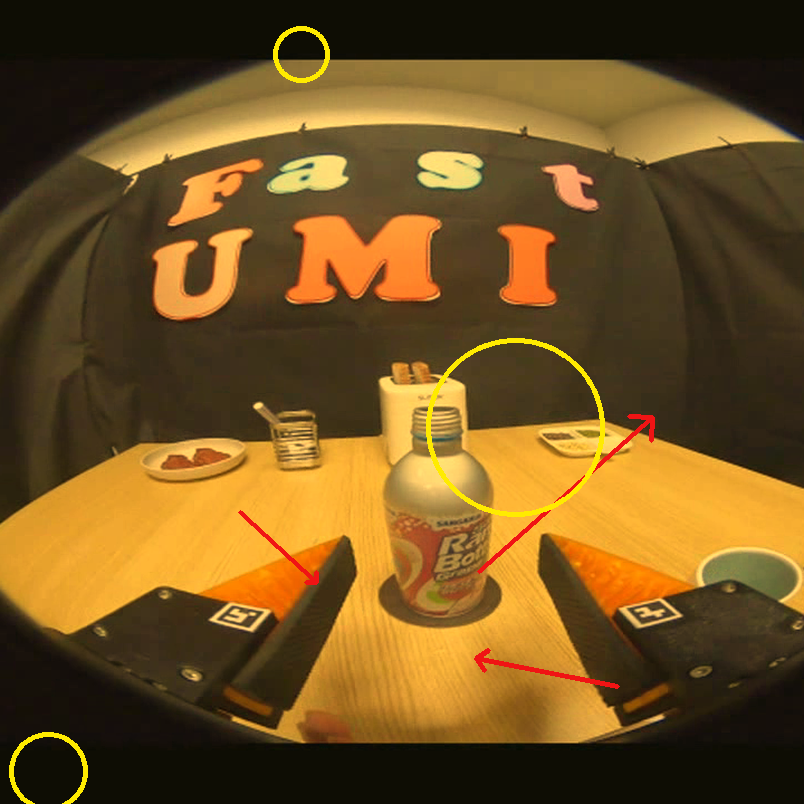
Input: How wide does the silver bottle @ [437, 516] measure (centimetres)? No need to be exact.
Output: Best guess: 6 cm.
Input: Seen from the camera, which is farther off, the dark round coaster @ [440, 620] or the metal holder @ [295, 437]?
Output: The metal holder.
